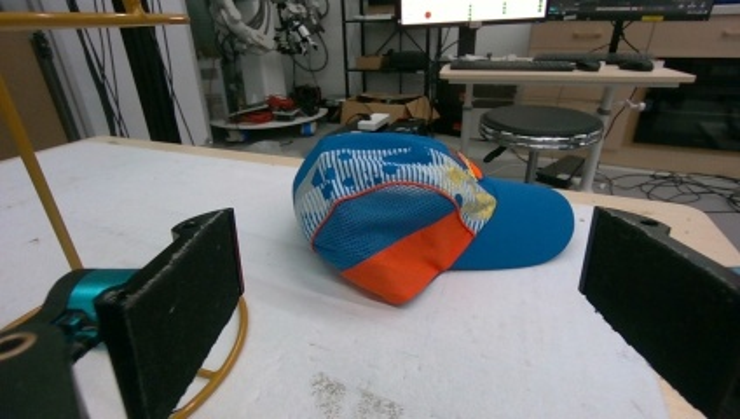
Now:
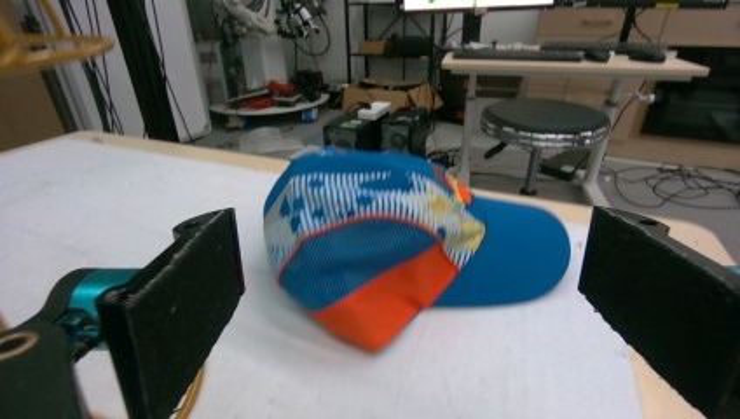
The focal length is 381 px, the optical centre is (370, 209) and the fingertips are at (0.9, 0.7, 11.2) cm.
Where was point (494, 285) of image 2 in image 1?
[507, 250]
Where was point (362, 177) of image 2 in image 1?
[385, 152]
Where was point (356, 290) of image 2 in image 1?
[384, 249]
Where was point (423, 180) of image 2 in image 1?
[440, 155]
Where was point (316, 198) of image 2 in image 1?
[346, 168]
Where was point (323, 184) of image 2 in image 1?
[351, 157]
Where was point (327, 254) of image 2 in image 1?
[357, 216]
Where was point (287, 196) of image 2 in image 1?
[318, 168]
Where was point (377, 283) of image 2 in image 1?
[403, 244]
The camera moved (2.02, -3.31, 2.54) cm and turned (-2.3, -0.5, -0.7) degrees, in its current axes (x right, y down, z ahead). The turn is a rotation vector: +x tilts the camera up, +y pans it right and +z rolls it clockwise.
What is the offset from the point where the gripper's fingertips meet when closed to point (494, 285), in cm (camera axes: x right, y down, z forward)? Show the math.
Same point in image 1: (507, 250)
Lens distortion: small
Without the rotation = (507, 250) rotated by (2.3, 0.5, 0.7) degrees = (510, 236)
Parallax in y = 236 - 285 = -49 px
Pixels from centre = 236 - 209 = 27 px
Depth = (focal length * move down - pixels from centre * move ahead) / parallax = (381 * (-3.31) - 27 * 2.54) / (-49) = (-1261.11 - 68.58) / (-49) = -1329.69 / (-49) = 27.1 cm
Right of the camera = (x - centre x) * depth / focal length = (494 - 370) * 27.1 / 381 = 8.8 cm
Down from the camera = (y - centre y) * depth / focal length = (285 - 209) * 27.1 / 381 = 5.4 cm
Offset = (right, down, depth) - fingertips = (8.8, 5.4, 27.1) - (0.9, 0.7, 11.2) = (7.9, 4.7, 15.9) cm
Would the fingertips close on that exact spot? no
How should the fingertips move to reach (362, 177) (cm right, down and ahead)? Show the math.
Same point in image 1: (385, 152)
Lens distortion: small
Without the rotation = (385, 152) rotated by (2.3, 0.5, 0.7) degrees = (389, 136)
Parallax in y = 136 - 177 = -41 px
Pixels from centre = 136 - 209 = -73 px
Depth = (focal length * move down - pixels from centre * move ahead) / parallax = (381 * (-3.31) - (-73) * 2.54) / (-41) = (-1261.11 - (-185.42)) / (-41) = -1075.69 / (-41) = 26.2 cm
Right of the camera = (x - centre x) * depth / focal length = (362 - 370) * 26.2 / 381 = -0.6 cm
Down from the camera = (y - centre y) * depth / focal length = (177 - 209) * 26.2 / 381 = -2.2 cm
Offset = (right, down, depth) - fingertips = (-0.6, -2.2, 26.2) - (0.9, 0.7, 11.2) = (-1.5, -2.9, 15.0) cm
Would the fingertips close on that exact spot? no
